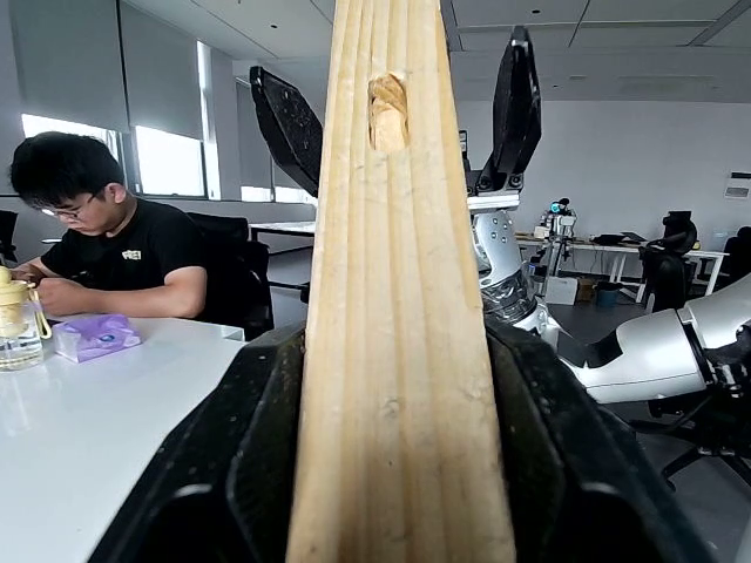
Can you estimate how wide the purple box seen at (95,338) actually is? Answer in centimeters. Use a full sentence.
The span of the purple box seen at (95,338) from edge to edge is 8.6 cm.
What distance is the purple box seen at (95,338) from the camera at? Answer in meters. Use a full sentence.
Relative to the camera, the purple box seen at (95,338) sits at a depth of 0.713 m.
